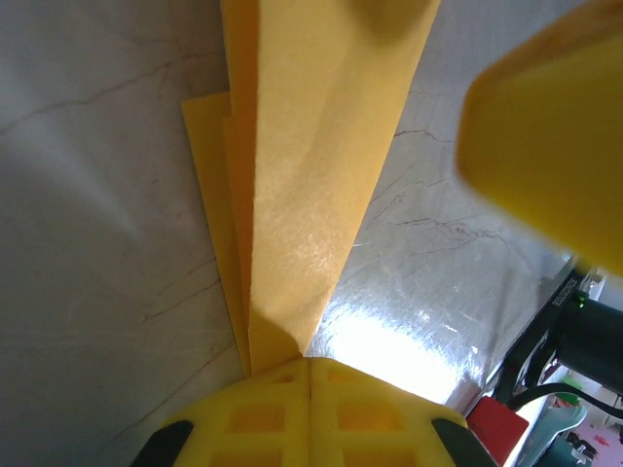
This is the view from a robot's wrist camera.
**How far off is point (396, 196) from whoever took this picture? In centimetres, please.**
9.6

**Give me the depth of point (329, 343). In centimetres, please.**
9.9

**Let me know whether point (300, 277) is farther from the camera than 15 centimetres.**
no

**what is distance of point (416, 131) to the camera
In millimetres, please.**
92

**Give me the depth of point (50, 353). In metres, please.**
0.051

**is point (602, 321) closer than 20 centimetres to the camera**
no

